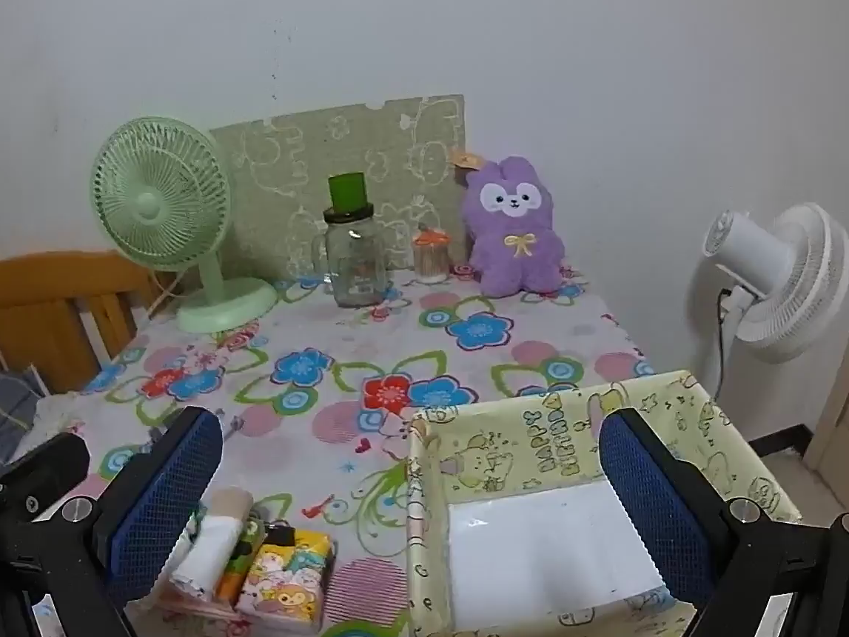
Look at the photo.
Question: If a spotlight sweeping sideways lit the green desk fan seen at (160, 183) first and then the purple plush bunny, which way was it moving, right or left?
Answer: right

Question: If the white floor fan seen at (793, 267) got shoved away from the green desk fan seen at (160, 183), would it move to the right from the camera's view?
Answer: yes

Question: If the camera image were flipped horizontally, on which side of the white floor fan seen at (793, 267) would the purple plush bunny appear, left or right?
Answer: right

